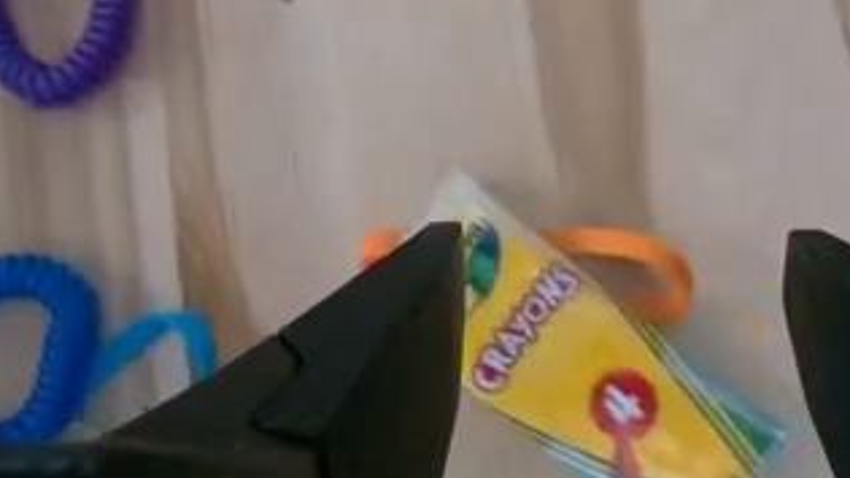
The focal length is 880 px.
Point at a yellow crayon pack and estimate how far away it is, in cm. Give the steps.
Location: (576, 371)
Edge pixels: (527, 430), (625, 308)
Apparent span = sqrt((625 - 527)^2 + (430 - 308)^2) = 156 px
Actual span ≈ 3.5 cm
Depth = focal length * actual span / apparent span = 880 * 3.5 / 156 = 19.7 cm
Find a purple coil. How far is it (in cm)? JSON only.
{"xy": [47, 82], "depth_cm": 21.3}
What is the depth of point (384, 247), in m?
0.210
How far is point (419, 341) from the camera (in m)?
0.082
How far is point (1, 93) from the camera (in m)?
0.218
